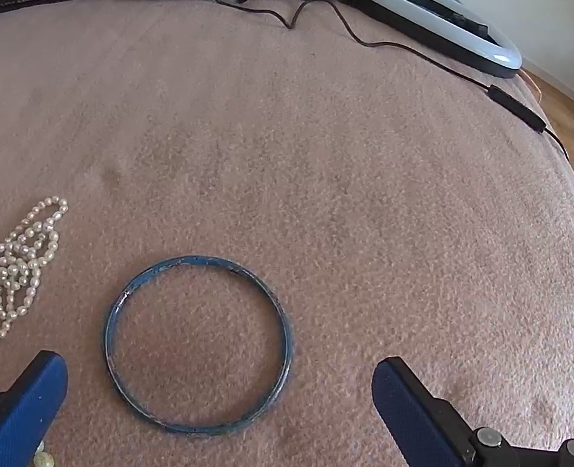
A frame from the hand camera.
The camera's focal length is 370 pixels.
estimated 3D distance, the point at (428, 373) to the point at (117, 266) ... 14 cm
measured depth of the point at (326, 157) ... 20 cm
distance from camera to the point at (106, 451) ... 10 cm
